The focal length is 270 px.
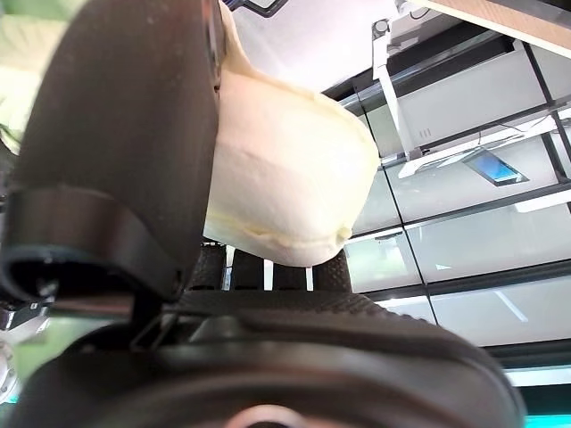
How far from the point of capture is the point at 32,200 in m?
0.040

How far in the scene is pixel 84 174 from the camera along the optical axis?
4.3 centimetres

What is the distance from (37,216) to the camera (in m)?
0.039

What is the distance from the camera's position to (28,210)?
3.9 cm

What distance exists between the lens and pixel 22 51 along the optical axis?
102 millimetres

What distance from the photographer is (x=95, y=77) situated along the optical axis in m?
0.047

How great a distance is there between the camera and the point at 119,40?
0.163ft

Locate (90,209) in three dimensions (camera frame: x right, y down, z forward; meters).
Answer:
(-0.027, 0.000, 0.041)

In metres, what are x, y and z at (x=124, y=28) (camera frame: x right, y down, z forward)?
(-0.026, -0.035, 0.050)

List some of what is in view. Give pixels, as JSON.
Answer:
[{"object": "pale stem", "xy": [286, 169]}]

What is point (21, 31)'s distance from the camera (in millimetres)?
101
